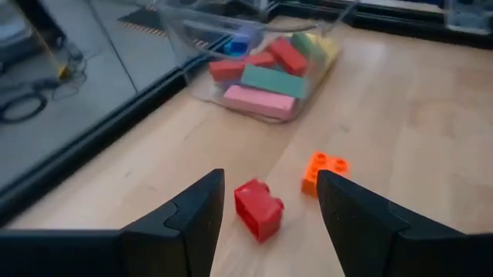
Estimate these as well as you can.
how far forward must the claw go to be level with the small red block
Round it. Answer: About 0.04 m
Compute the up-down displacement of the small red block from the gripper's pointing axis in the gripper frame. Round it. Answer: Down by 0.04 m
